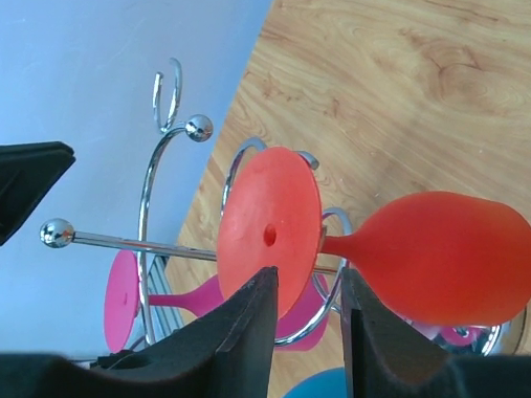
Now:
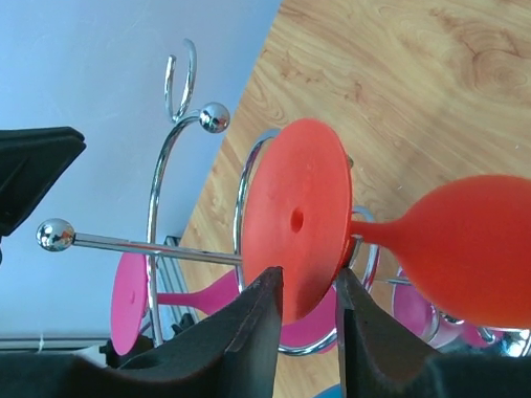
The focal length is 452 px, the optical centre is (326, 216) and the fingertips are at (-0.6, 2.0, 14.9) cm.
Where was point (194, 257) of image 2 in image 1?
[183, 254]
